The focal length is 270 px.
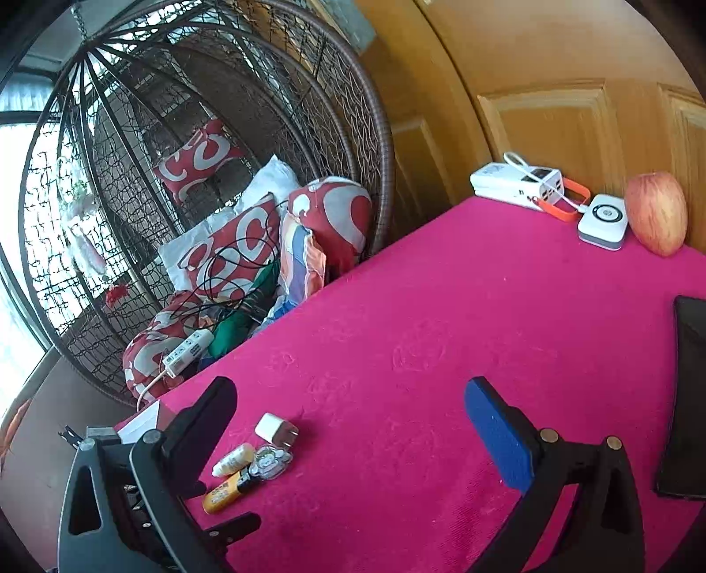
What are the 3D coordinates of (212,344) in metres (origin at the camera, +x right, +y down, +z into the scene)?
(-0.289, 0.098, 0.511)

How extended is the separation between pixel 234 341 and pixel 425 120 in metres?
0.595

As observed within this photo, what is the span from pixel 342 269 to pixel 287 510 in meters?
0.331

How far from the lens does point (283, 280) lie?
59.8 centimetres

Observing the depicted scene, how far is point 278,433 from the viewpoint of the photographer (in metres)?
0.219

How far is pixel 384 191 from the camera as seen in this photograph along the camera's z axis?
0.411 meters

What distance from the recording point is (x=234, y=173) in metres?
0.865

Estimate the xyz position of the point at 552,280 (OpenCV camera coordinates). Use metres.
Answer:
(0.195, -0.016, 0.209)

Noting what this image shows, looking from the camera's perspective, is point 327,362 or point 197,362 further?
point 197,362

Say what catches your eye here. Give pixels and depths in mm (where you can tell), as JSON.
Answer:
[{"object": "small white box", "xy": [603, 222]}, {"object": "apple", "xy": [657, 212]}, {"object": "dark phone", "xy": [685, 396]}, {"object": "white power bank", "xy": [519, 184], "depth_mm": 298}]

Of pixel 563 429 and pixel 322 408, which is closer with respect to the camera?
pixel 563 429

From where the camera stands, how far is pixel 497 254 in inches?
11.08

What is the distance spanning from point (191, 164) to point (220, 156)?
107 mm

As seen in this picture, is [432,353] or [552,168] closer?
[432,353]

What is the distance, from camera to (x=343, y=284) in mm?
403

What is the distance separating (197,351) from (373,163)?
0.513m

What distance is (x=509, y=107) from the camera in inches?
11.19

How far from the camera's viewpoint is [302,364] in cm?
31.4
